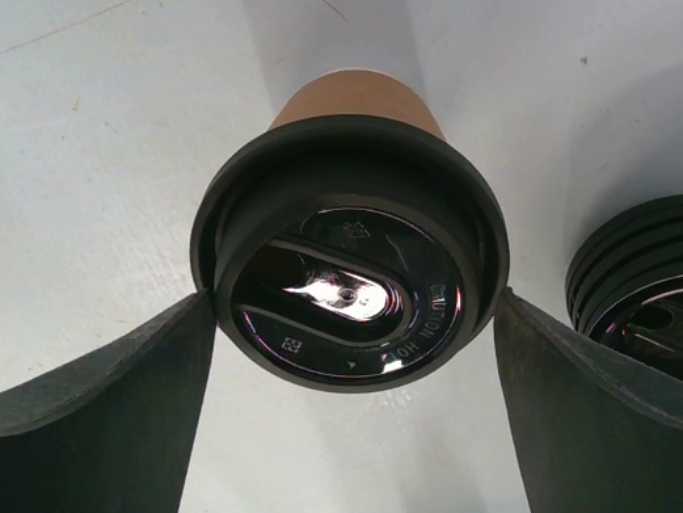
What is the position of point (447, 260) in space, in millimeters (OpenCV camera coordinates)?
(26, 1, 136)

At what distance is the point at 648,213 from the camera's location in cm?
22.3

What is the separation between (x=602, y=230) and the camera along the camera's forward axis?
238 mm

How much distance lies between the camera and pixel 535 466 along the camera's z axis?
0.381 feet

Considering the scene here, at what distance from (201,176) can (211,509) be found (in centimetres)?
27.2

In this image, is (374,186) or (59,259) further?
(59,259)

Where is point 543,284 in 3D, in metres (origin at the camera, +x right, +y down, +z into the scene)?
(0.099, 0.013, 0.274)

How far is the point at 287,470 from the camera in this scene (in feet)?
1.238

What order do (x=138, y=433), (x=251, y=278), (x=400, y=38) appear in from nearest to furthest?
(x=138, y=433), (x=251, y=278), (x=400, y=38)

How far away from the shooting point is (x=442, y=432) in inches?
13.65

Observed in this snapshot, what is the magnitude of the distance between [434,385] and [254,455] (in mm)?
131

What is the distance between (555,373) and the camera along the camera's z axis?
10.4 cm

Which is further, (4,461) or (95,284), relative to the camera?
(95,284)

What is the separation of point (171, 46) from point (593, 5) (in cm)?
15.7

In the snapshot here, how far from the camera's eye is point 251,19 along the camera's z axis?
206mm

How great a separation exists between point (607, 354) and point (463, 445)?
0.274 meters

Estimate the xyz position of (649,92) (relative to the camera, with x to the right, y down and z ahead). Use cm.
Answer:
(12.1, -6.4, 21.4)

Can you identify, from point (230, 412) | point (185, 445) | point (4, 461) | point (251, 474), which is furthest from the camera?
point (251, 474)

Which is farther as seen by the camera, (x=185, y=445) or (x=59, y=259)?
(x=59, y=259)

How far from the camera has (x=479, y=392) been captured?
0.324m

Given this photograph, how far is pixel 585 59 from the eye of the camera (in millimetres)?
208

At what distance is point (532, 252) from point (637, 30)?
10.4cm

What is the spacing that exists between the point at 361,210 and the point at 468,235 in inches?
1.09
